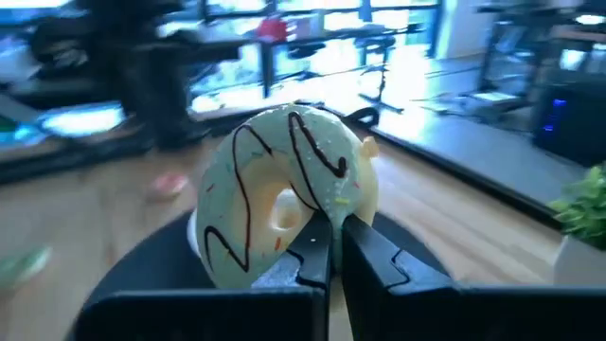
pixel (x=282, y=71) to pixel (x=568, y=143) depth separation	111.3 cm
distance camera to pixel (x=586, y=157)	233.2 cm
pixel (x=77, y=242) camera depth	39.8 cm
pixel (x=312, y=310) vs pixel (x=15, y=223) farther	pixel (x=15, y=223)
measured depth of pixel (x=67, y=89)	81.1 cm
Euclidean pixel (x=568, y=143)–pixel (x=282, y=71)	281.7 cm
